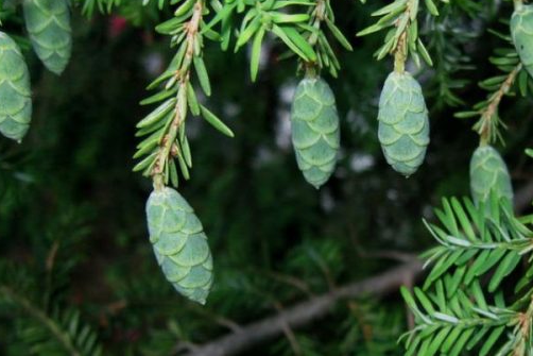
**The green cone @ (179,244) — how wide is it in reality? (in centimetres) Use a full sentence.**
Side to side, the width of the green cone @ (179,244) is about 0.8 cm.

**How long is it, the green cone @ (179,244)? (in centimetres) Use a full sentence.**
Measured along its longest side, the green cone @ (179,244) is about 1.9 cm.

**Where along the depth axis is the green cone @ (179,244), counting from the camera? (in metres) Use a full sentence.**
From where the picture was taken, the green cone @ (179,244) is about 0.212 m away.

